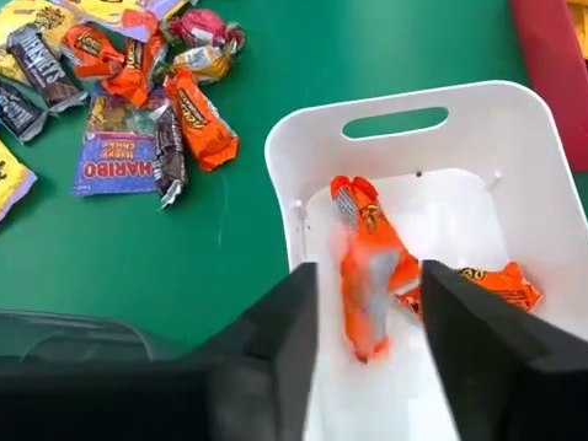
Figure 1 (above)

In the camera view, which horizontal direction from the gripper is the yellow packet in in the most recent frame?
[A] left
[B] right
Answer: A
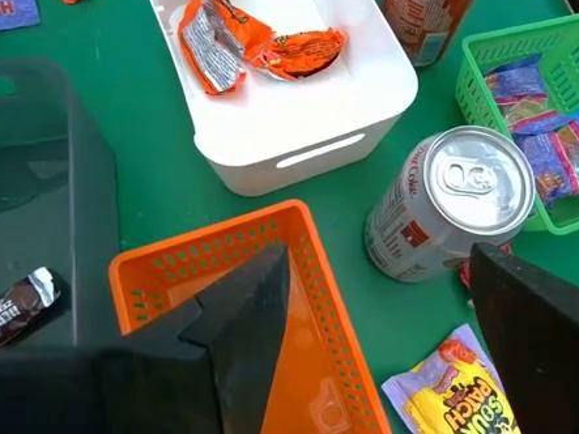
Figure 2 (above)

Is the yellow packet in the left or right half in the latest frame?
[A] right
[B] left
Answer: A
